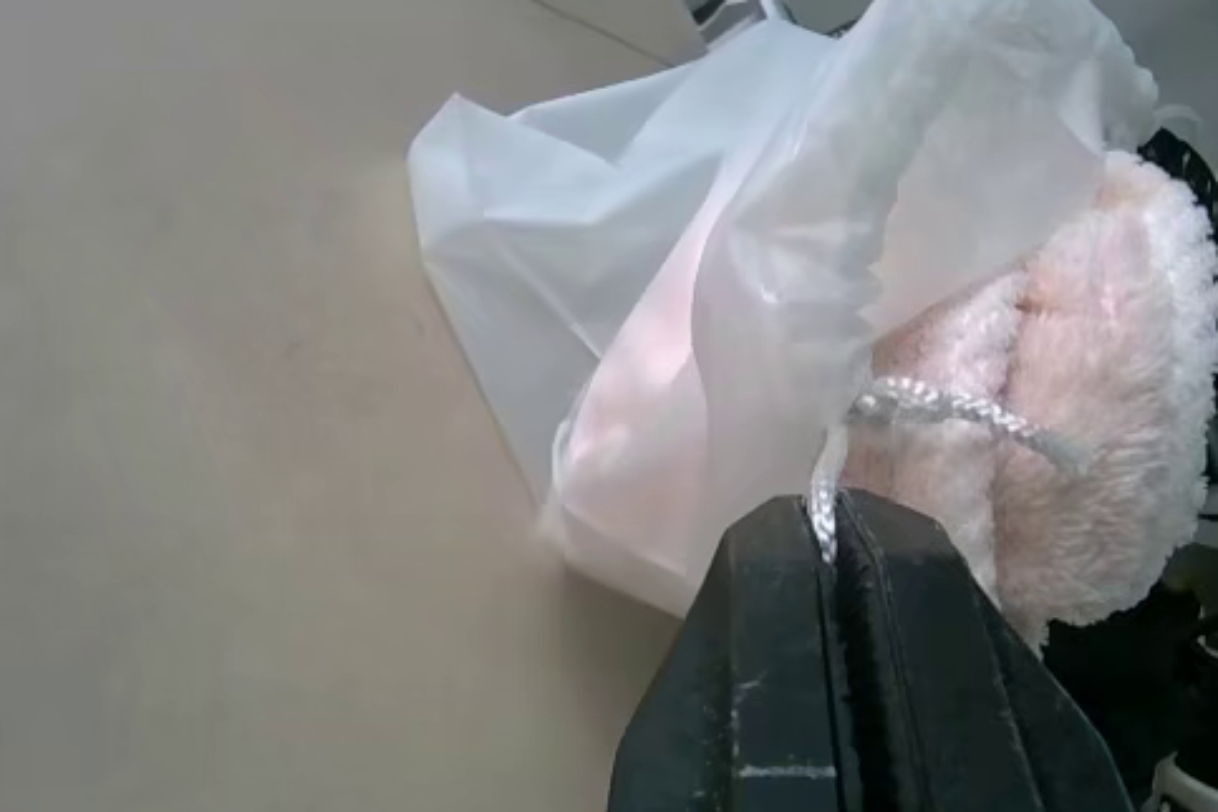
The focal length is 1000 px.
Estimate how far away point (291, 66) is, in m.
0.216
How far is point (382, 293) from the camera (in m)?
0.215
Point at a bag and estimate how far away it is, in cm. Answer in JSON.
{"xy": [757, 286], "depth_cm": 10.1}
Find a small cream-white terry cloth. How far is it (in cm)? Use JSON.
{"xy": [1093, 339], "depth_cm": 12.1}
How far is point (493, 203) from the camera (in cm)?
22.4
